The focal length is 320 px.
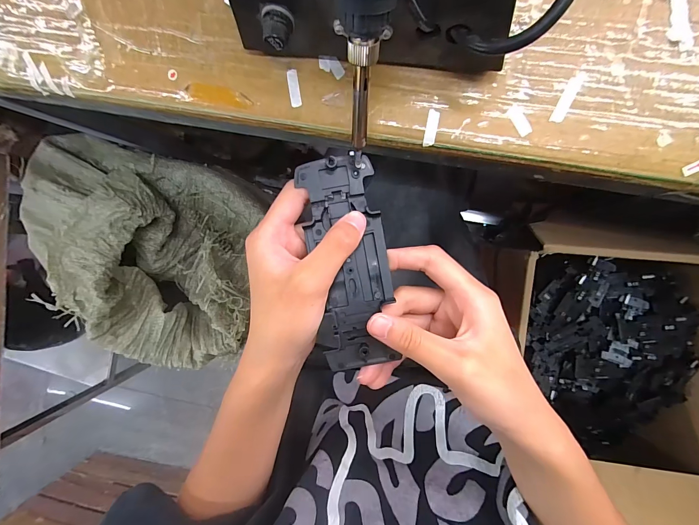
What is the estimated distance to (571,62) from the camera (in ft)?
0.544

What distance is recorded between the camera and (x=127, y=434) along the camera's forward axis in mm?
1215

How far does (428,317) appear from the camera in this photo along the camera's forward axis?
0.211 metres

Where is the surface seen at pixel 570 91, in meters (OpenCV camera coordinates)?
(0.114, -0.088, 0.167)

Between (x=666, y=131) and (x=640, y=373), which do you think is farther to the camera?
(x=640, y=373)

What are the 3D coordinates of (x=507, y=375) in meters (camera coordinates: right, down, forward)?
(0.085, 0.060, 0.174)

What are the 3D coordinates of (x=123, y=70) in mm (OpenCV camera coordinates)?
(-139, -119, 200)

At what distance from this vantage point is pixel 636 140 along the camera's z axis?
16.6cm

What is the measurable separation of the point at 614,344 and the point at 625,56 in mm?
632

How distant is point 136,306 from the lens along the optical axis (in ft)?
1.517

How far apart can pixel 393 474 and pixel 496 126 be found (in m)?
0.268

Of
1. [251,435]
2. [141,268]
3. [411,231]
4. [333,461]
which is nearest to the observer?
[251,435]

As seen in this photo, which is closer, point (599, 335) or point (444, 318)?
point (444, 318)

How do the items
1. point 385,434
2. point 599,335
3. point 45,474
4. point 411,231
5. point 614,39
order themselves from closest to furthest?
point 614,39, point 385,434, point 411,231, point 599,335, point 45,474

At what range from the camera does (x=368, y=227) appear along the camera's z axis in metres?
0.197

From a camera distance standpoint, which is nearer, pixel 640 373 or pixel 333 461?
pixel 333 461

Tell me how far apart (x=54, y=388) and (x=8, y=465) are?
0.890 ft

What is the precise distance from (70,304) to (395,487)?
0.461 meters

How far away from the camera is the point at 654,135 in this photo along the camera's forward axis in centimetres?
16.4

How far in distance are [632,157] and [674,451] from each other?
92.6 cm

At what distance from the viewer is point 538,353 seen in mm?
666

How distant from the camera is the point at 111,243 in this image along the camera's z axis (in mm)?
411

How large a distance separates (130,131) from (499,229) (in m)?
0.754
